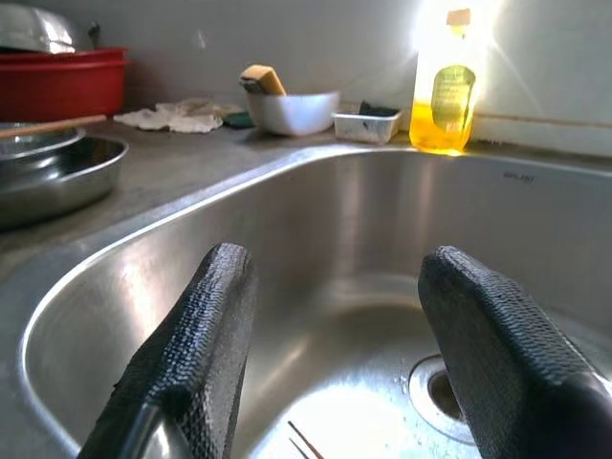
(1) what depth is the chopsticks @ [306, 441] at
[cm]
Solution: 33.9 centimeters
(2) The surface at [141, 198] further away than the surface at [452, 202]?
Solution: no
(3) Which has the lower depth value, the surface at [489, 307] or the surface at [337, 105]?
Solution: the surface at [489, 307]
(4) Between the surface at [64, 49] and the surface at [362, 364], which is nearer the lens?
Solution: the surface at [362, 364]
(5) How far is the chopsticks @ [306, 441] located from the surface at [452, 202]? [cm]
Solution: 29.8 centimeters
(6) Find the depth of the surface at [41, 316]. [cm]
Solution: 18.4 centimeters
